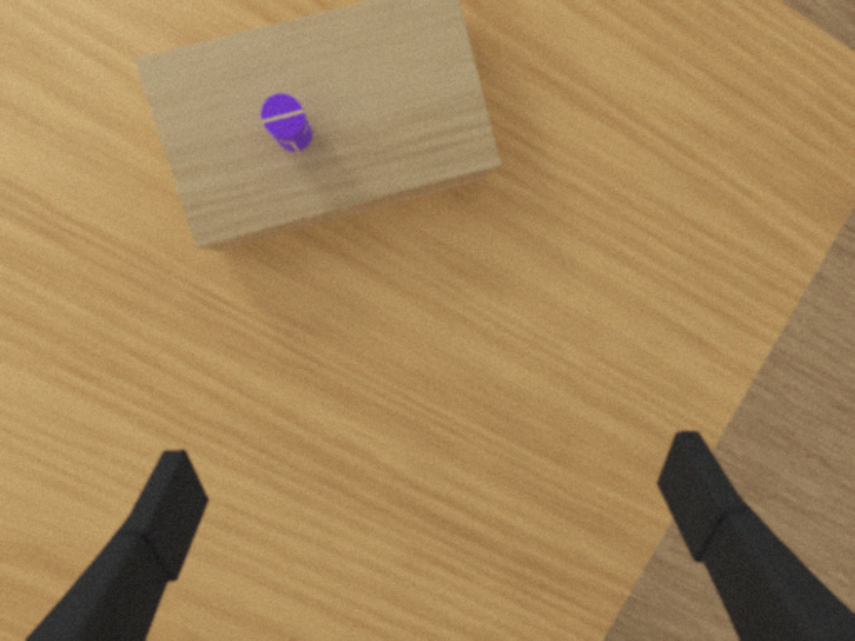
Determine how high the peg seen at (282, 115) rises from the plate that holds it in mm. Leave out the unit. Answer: 30
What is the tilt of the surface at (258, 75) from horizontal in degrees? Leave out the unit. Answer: 0
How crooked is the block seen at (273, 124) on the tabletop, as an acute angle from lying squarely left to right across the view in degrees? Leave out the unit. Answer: 16
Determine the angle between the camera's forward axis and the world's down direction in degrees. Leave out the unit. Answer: 7
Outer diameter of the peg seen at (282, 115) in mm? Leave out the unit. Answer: 21
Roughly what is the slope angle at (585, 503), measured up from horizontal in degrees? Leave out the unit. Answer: 0
